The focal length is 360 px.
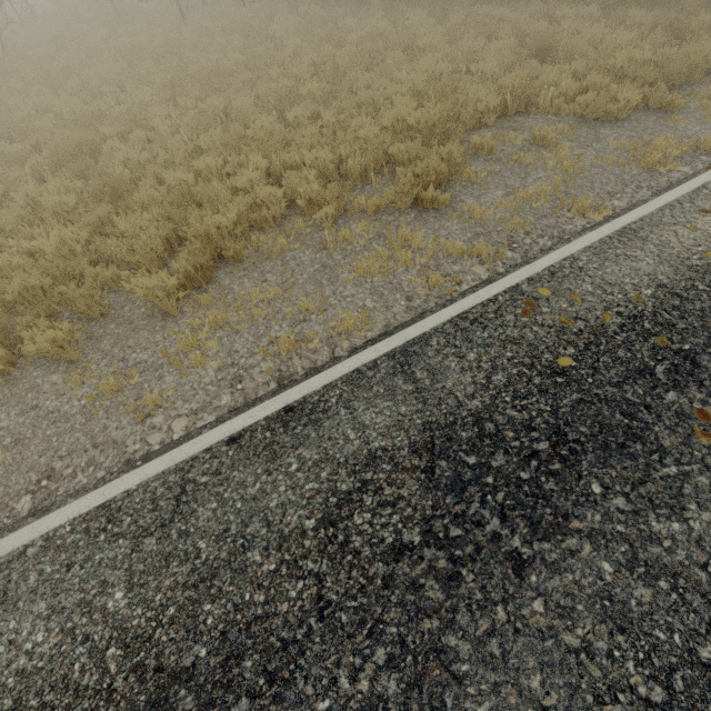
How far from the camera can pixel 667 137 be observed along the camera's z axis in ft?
19.7

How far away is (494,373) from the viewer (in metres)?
3.44

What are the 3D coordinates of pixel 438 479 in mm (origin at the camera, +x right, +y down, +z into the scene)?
(670, 1003, 2879)

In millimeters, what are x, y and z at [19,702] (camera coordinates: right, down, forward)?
(-2182, 2254, 2309)

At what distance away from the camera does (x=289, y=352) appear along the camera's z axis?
4.12m

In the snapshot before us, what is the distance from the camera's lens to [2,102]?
10055 millimetres

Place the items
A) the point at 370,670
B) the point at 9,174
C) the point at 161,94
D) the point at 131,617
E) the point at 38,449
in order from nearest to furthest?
the point at 370,670
the point at 131,617
the point at 38,449
the point at 9,174
the point at 161,94

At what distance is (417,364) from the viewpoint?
3.62 m

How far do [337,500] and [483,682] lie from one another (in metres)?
1.42

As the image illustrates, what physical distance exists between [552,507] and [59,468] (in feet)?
14.8

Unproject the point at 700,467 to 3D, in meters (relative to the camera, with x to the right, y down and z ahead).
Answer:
(2.63, 0.85, 2.71)

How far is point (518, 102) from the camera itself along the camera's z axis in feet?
24.0

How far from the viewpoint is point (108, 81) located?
34.7 ft

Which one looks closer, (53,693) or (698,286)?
(53,693)

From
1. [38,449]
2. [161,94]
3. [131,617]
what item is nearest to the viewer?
[131,617]

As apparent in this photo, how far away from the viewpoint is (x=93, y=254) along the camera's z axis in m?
5.67

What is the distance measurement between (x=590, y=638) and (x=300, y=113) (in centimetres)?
913

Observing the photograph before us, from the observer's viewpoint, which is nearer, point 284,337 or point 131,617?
point 131,617

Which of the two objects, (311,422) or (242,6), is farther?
(242,6)

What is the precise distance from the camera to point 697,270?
3969mm

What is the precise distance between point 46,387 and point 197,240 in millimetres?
2499

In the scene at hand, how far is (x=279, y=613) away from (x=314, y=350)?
2.45 m

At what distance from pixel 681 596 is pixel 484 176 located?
5884mm
